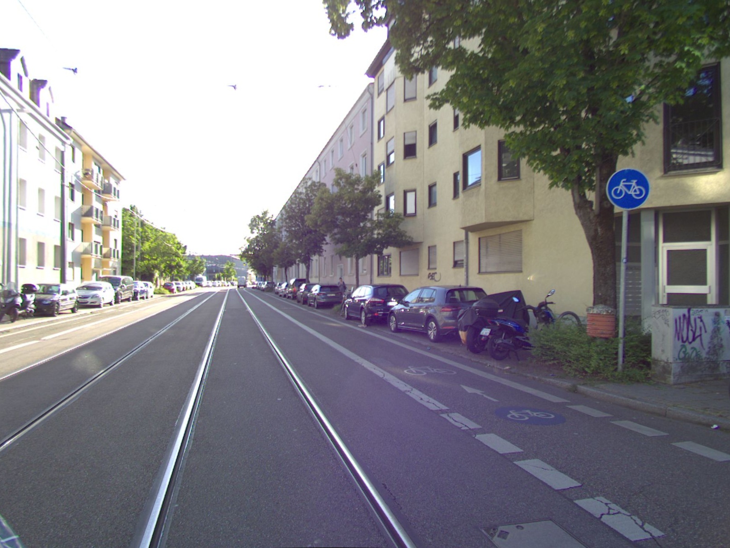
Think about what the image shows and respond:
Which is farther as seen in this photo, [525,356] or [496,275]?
[496,275]

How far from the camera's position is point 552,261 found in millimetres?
13030

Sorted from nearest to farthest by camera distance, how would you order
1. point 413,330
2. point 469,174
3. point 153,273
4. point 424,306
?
1. point 424,306
2. point 413,330
3. point 469,174
4. point 153,273

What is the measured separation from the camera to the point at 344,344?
37.7 ft

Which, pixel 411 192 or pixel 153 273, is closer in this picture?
pixel 411 192

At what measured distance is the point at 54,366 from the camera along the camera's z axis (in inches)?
311

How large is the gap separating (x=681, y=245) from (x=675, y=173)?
9.17 feet

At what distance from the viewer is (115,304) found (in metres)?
29.9

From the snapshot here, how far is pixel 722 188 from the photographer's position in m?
9.42

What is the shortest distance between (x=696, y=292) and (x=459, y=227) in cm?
677

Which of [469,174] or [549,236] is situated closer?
[549,236]

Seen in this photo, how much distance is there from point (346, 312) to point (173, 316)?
8.29 meters

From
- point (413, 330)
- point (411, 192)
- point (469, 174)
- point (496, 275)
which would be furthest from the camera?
point (411, 192)

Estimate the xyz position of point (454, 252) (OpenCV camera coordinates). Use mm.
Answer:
(3578, -855, 18580)

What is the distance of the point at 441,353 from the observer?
10551mm

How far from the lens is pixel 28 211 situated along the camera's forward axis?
950 inches

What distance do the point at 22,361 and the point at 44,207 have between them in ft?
74.3

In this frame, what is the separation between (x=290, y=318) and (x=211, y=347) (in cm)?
982

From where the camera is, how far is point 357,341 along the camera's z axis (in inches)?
483

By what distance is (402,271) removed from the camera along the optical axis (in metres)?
23.9

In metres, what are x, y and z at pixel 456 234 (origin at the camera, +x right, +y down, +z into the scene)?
(3.60, -1.52, 18.24)

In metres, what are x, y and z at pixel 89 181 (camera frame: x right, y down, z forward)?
(-21.20, -6.88, 33.65)

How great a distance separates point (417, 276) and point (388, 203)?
13.7 ft
